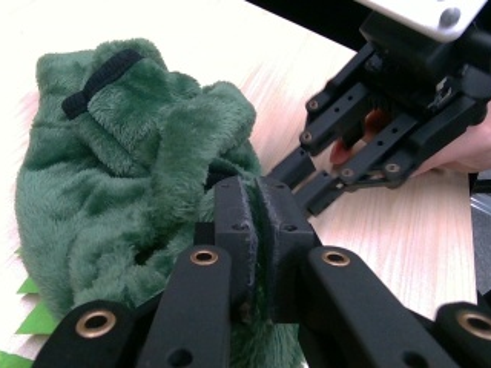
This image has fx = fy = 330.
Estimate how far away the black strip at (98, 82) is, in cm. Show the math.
True span ≈ 5.0 cm
Edge pixels: (66, 113), (132, 51)
Span in pixels = √((132 - 66)² + (113 - 51)²) = 91 px
Depth = focal length · true span / span in pixels = 330 · 5.0 / 91 = 18.1 cm
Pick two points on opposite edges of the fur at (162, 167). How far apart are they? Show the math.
True span ≈ 12.7 cm
Edge pixels: (17, 190), (254, 154)
Span in pixels = √((254 - 17)² + (190 - 154)²) = 240 px
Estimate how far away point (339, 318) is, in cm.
5.7
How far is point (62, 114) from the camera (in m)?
0.188
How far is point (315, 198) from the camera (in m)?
0.187
